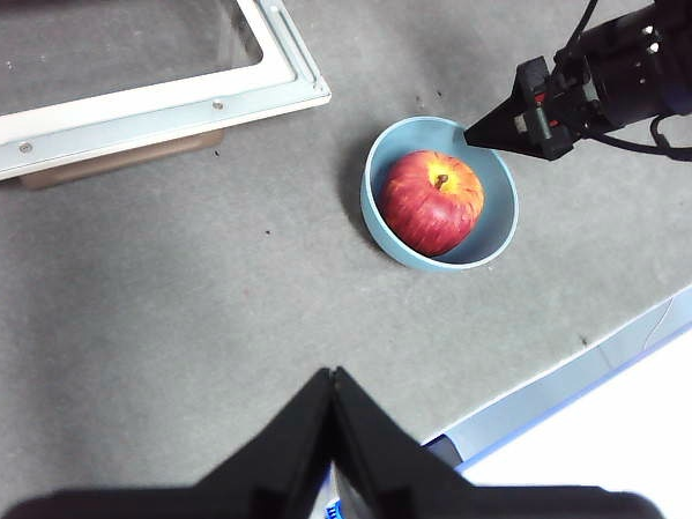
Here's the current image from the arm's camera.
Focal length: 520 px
**When packing items in order from the camera's right side to its left side, would the gripper be packed after the apple?**
Yes

**Would a small leftward shift of the gripper, as seen by the wrist camera, take it toward or away from the apple?**
Away from

